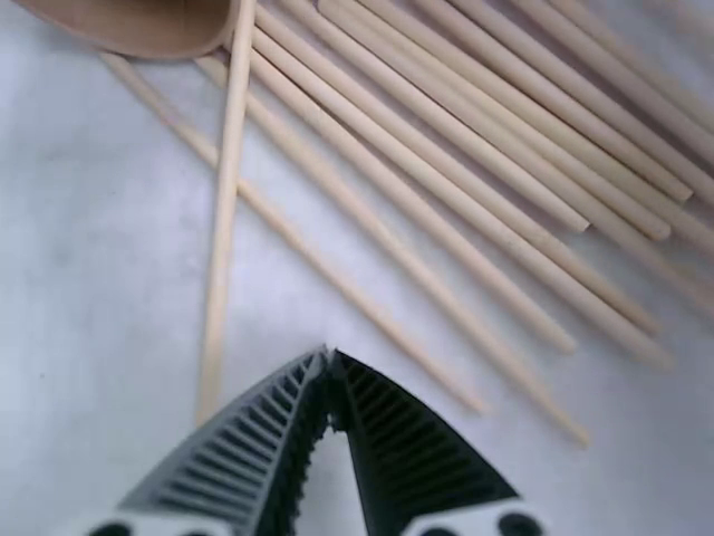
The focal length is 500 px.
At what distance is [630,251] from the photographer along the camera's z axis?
0.426ft

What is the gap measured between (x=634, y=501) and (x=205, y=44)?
0.171m

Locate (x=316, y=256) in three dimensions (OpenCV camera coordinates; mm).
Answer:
(-12, -4, 143)

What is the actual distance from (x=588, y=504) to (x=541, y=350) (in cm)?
3.9

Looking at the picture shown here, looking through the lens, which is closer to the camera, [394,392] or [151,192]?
[394,392]

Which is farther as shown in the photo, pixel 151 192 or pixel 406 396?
pixel 151 192

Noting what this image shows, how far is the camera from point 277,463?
8.7 cm

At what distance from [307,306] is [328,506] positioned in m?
0.053

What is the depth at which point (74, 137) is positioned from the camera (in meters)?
0.162

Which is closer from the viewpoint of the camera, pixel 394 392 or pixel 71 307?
pixel 394 392

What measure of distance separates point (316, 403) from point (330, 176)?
66mm

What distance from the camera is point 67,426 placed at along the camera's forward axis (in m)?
0.148

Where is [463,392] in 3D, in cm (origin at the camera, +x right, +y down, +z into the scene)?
(2.8, 3.2, 13.2)

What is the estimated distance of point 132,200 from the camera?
15.6 cm

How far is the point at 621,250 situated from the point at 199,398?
0.397ft

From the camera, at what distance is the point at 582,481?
12.5cm

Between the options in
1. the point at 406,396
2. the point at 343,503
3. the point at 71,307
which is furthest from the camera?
the point at 71,307

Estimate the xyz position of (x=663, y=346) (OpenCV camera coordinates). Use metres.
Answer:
(0.076, 0.019, 0.127)

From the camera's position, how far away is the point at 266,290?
0.475 feet

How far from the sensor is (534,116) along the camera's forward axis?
0.138 metres

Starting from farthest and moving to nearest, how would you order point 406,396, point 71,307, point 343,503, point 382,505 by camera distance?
1. point 71,307
2. point 343,503
3. point 406,396
4. point 382,505

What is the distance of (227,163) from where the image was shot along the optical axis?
151 mm

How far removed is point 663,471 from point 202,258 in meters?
0.134
